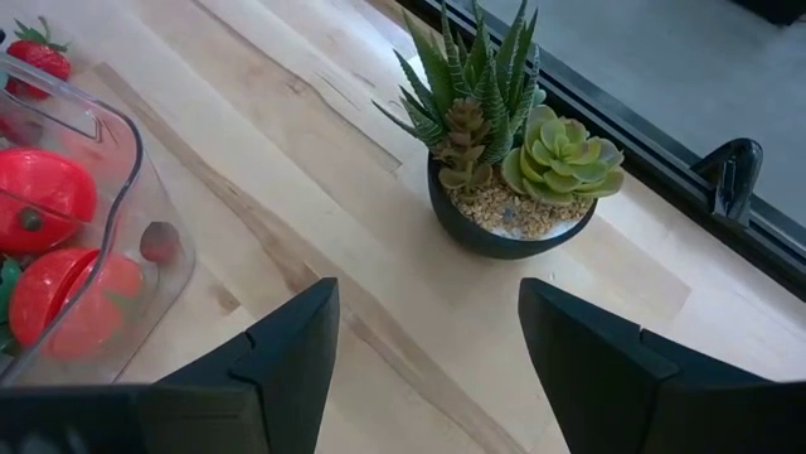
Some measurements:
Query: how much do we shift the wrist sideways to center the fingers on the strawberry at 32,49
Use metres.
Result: 0.262 m to the left
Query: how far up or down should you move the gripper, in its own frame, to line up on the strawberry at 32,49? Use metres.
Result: 0.071 m up
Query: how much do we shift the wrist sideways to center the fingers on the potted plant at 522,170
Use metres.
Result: 0.054 m to the right
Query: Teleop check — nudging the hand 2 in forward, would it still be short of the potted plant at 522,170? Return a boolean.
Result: true
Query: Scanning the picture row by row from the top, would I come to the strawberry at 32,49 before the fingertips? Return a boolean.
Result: true
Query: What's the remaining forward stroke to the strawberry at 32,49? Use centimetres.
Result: around 20.4 cm
